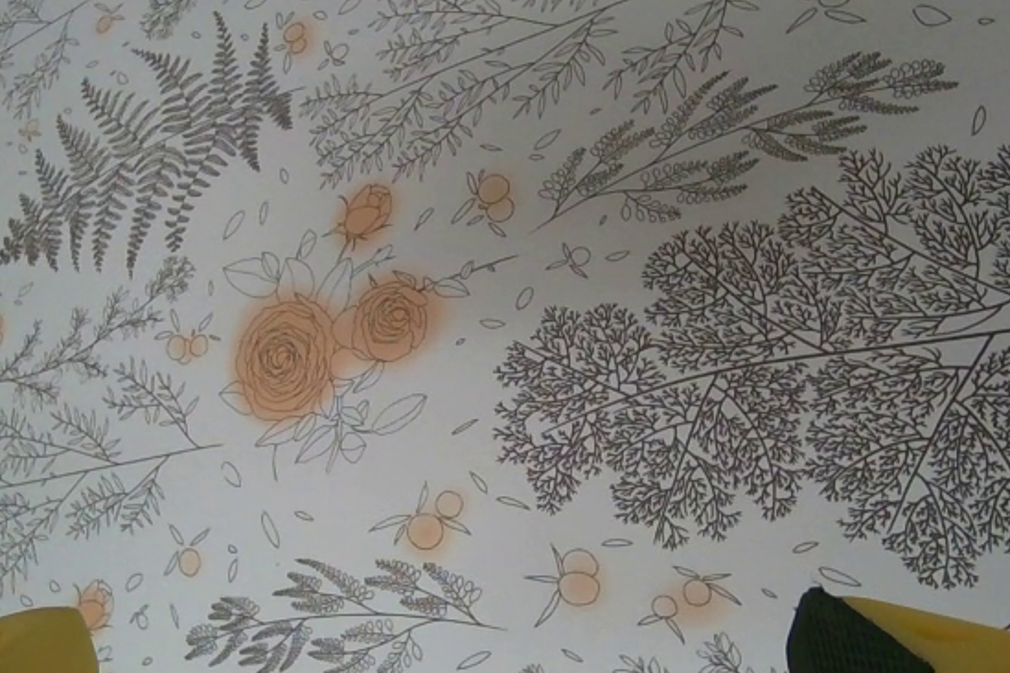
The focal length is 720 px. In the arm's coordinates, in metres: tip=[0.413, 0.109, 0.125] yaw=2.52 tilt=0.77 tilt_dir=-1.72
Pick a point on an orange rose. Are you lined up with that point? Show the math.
Orange rose: pixel (289, 344)
Spot straight below the gripper: (610, 578)
Gap right in the picture ≈ -0.103 m
Gap up in the picture ≈ 0.076 m
Picture right, in the arm's axes = (cos(yaw), sin(yaw)) = (cos(2.52), sin(2.52)) = (-0.813, 0.582)
Picture up, in the arm's axes = (-sin(yaw), cos(yaw)) = (-0.582, -0.813)
Move = gap right × picture right + gap up × picture up = -0.103 × (-0.813, 0.582) + 0.076 × (-0.582, -0.813) = (0.040, -0.122) m
Target = tip + move = (0.413, 0.109) + (0.040, -0.122) = (0.453, -0.013) m
Length of the move = √(0.040² + (-0.122)²) = 0.128 m
Lined up (within 0.02 m)? 0.128 ≥ 0.02, so no
